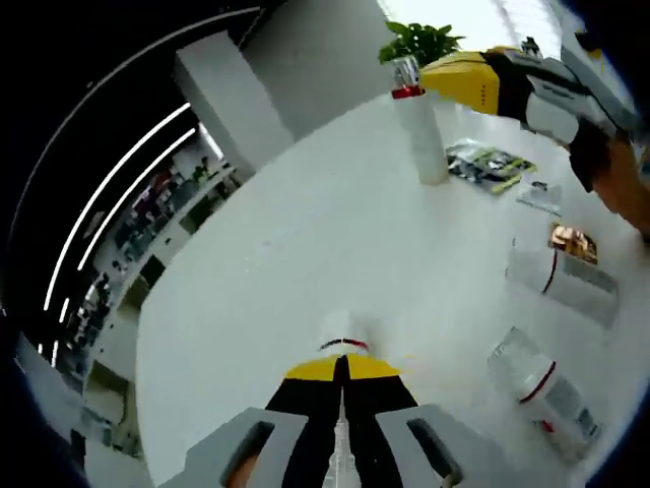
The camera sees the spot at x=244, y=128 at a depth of 2.07 meters.
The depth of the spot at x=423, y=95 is 0.18 meters.
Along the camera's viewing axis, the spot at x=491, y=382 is 0.10 meters out.
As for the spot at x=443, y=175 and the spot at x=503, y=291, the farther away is the spot at x=443, y=175.
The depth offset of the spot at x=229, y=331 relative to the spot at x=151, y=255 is -1.34 meters.
